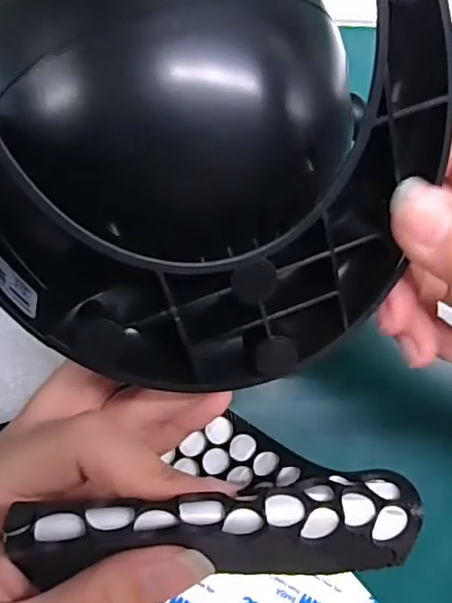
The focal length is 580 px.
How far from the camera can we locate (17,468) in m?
0.139

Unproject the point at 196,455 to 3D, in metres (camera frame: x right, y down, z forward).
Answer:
(-0.011, 0.059, 0.215)

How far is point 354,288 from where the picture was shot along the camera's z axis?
15.4 centimetres

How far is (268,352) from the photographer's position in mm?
153

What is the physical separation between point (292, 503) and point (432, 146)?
9.3cm

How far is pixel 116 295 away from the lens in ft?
0.490

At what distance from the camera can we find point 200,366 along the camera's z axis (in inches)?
5.87

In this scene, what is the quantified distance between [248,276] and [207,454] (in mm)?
98

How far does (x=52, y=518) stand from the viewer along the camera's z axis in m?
0.121

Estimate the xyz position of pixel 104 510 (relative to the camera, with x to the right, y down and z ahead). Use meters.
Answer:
(-0.026, 0.047, 0.125)

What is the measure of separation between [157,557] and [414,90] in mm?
127

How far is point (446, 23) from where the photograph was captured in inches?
5.08

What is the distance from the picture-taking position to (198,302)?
0.143 m

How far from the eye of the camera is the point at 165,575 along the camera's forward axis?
5.30 inches

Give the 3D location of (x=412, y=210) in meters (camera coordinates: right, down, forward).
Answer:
(0.045, -0.021, 0.138)

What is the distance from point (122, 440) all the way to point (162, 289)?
39mm
